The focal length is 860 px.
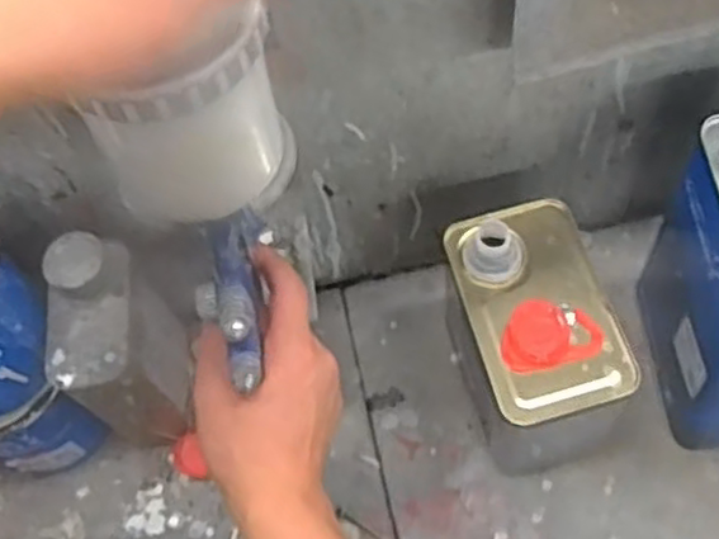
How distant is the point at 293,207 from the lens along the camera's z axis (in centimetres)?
65.7

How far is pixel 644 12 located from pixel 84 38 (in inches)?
15.16

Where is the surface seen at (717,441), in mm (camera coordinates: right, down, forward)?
(306, 144, 742)

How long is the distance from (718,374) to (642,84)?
0.763 ft

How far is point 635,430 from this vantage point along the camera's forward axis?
770 mm

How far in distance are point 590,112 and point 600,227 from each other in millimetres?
198

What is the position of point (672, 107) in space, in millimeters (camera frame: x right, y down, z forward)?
(269, -140, 715)

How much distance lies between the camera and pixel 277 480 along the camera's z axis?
0.47 meters

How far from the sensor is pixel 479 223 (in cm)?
67.8

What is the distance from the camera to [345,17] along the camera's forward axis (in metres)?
0.54

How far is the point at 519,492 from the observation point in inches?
30.08

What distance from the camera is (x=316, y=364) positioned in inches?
19.31

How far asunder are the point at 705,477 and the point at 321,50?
492 millimetres

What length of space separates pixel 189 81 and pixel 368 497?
1.685 ft

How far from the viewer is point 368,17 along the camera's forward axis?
545 mm

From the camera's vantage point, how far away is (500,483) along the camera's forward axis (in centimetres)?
76.8

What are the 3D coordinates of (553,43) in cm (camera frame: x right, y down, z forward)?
(12.3, -14.2, 52.4)

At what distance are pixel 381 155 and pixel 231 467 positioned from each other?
0.30 metres
